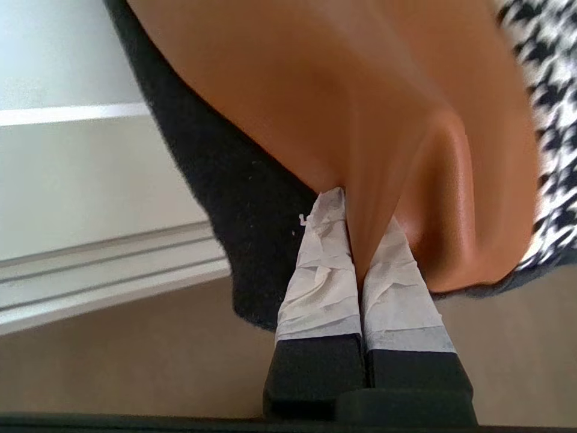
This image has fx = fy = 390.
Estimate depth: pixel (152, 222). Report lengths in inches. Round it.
Depth: 27 in.
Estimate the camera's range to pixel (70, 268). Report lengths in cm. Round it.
62 cm or so.
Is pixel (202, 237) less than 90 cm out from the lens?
yes
